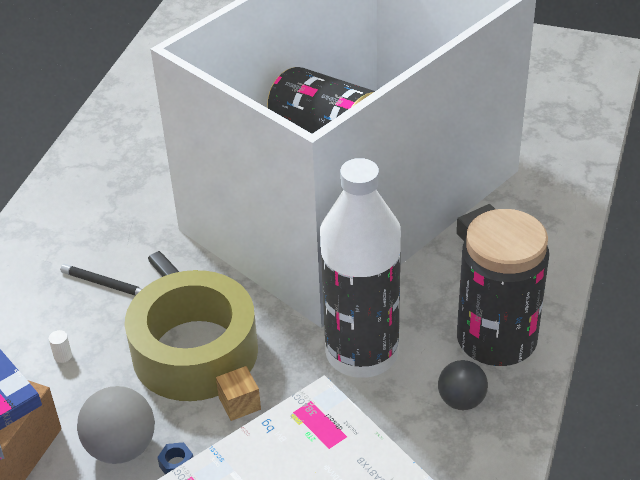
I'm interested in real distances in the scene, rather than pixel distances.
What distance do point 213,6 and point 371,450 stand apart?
2.405ft

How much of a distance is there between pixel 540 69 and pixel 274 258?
468 millimetres

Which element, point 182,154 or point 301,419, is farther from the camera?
point 182,154

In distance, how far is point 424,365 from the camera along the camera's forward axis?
1.071m

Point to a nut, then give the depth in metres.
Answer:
(173, 453), 1.003 metres

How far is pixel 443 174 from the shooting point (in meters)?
1.143

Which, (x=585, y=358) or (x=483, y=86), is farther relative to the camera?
(x=585, y=358)

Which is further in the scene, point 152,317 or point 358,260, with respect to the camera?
point 152,317

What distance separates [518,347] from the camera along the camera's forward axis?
3.433 feet

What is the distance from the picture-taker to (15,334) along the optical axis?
1.115 meters

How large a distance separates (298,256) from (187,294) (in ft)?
0.364

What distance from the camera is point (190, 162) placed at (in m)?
1.119

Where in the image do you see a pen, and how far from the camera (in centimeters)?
[100,279], 115.2 centimeters

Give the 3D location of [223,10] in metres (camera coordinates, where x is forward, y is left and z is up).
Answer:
(1.101, 0.089, 0.211)

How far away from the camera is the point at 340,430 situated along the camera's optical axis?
3.248 feet

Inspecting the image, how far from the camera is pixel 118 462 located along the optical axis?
3.223 ft

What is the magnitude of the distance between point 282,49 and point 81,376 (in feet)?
1.230

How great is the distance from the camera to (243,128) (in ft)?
3.345

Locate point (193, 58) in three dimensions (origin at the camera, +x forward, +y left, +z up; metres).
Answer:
(1.096, 0.116, 0.166)
